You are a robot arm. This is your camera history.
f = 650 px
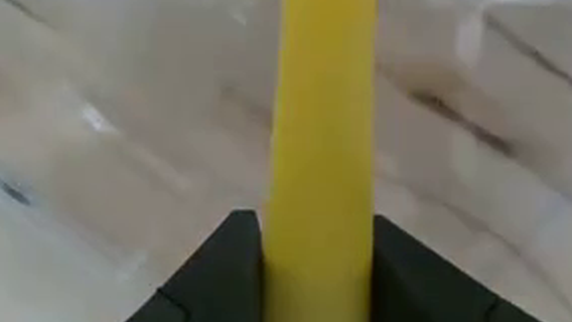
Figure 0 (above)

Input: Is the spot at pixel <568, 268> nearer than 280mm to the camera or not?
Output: Yes
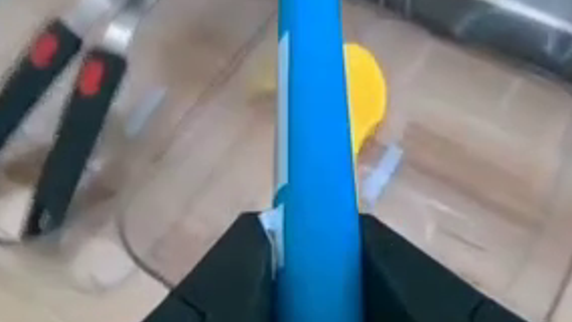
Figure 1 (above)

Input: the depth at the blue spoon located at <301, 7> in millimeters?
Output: Its depth is about 115mm.
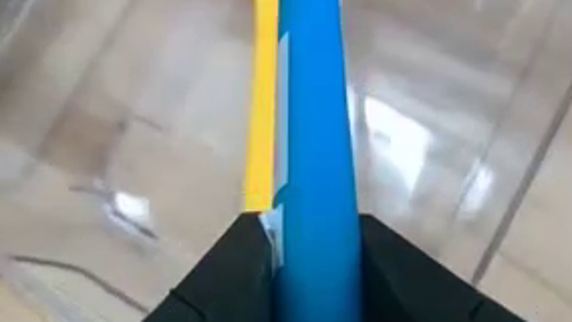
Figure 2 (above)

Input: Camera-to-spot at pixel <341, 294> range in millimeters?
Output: 88mm.
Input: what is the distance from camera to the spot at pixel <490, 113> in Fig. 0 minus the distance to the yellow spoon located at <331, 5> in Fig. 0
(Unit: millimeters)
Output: It's 65mm deeper.
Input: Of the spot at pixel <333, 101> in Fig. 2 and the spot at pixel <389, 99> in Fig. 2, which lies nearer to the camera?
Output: The closer one is the spot at pixel <333, 101> in Fig. 2.
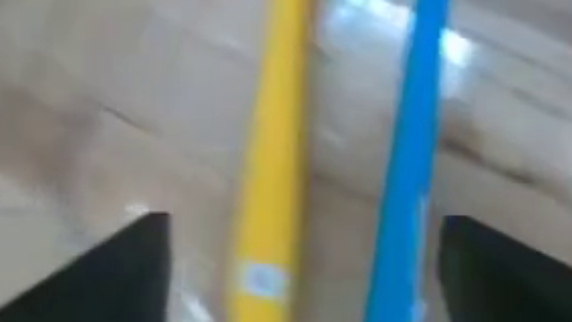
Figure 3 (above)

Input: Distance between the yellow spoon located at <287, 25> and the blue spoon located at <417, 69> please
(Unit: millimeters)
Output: It comes to 38mm.
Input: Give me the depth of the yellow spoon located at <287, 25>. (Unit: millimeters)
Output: Around 180mm.
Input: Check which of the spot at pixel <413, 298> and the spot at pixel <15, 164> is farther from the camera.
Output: The spot at pixel <15, 164>, by depth.
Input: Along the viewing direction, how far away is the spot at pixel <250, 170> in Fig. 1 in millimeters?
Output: The camera is 386mm from the spot at pixel <250, 170> in Fig. 1.
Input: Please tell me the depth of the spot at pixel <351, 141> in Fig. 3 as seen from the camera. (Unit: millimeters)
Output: It's roughly 191mm from the lens.
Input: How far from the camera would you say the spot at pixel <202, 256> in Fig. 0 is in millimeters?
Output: 87mm or so.
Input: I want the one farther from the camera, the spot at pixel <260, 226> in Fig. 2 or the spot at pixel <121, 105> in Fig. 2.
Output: The spot at pixel <121, 105> in Fig. 2 lies farther out.
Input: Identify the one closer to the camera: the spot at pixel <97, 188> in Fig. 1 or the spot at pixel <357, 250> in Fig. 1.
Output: The spot at pixel <357, 250> in Fig. 1, I think.
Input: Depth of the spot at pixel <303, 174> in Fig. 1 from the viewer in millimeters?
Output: The camera is 96mm from the spot at pixel <303, 174> in Fig. 1.
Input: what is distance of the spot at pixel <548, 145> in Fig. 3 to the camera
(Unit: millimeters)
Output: 182mm, roughly.
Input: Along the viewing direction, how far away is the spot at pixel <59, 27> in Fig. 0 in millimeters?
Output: Looks like 154mm.
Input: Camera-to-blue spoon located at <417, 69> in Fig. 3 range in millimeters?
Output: I'd estimate 182mm.
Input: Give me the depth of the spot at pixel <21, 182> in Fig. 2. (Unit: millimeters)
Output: Estimated at 298mm.
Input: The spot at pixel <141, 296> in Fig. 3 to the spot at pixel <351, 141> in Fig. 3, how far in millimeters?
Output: Roughly 112mm in a straight line.
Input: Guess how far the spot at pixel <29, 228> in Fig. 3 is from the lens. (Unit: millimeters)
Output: It's about 214mm away.
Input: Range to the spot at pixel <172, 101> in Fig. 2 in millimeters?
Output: Around 293mm.
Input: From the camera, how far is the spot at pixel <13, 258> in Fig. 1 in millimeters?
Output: The depth is 365mm.
